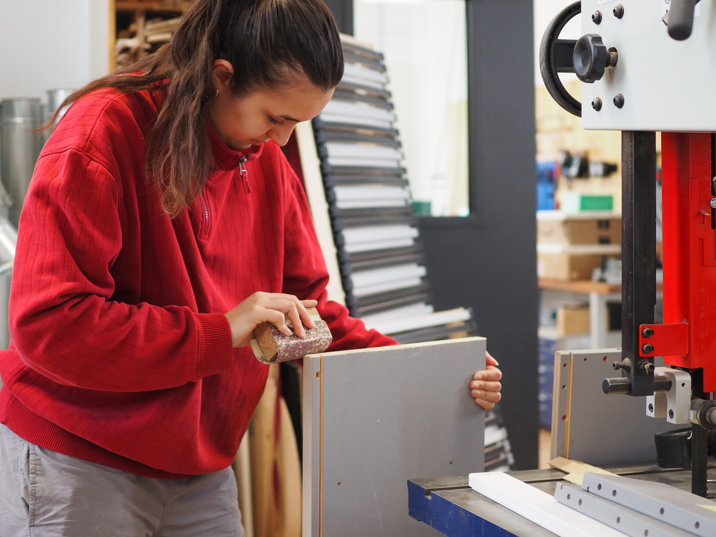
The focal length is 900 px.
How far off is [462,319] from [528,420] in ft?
2.91

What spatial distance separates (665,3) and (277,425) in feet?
5.98

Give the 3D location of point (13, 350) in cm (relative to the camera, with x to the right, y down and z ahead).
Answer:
(-51, 12, 133)

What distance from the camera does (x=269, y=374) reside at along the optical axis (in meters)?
2.40

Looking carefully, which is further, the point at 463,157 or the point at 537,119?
the point at 537,119

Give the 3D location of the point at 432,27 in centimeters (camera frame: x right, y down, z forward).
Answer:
(28, -92, 342)

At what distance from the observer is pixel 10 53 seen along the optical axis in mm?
2809

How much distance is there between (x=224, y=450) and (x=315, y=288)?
0.34m

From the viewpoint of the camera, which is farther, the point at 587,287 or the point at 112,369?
the point at 587,287

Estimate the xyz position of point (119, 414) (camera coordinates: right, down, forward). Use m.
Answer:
(-0.34, 0.21, 1.27)

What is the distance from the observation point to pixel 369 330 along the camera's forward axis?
1605mm

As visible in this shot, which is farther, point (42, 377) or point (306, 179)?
point (306, 179)

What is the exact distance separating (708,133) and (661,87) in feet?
0.49

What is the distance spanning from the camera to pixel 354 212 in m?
2.65

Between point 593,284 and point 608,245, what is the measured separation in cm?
45

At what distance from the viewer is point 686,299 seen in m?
1.12

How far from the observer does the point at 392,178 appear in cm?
287

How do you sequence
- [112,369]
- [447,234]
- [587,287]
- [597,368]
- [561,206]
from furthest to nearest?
[561,206] > [587,287] > [447,234] > [597,368] > [112,369]

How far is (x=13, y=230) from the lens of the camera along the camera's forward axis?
8.00 ft

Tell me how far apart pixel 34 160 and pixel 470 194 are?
62.7 inches

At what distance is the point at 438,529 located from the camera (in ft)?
4.09

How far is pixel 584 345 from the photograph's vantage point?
5154 mm

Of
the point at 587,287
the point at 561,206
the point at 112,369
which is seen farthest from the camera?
the point at 561,206
